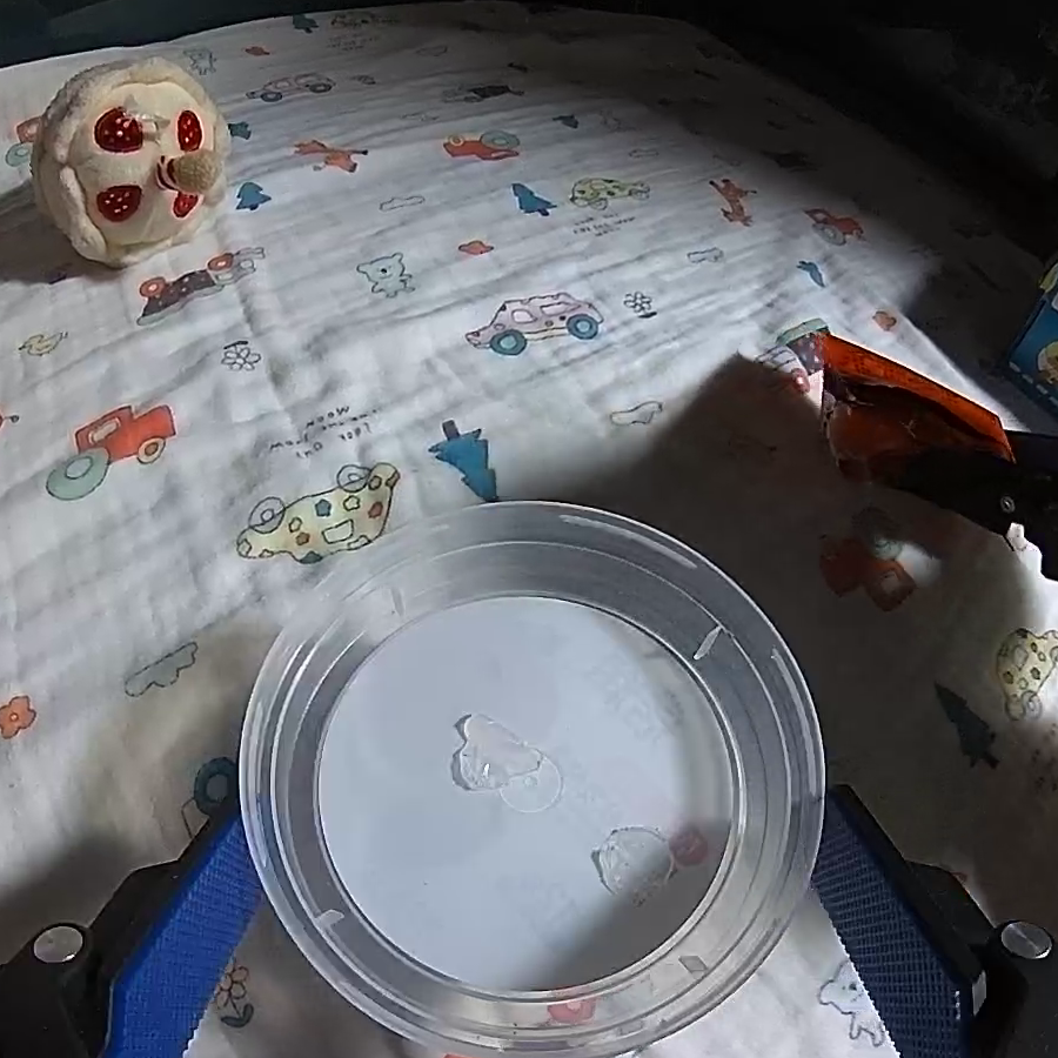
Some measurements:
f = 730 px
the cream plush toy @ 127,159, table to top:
3 inches
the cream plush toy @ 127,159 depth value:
8 inches
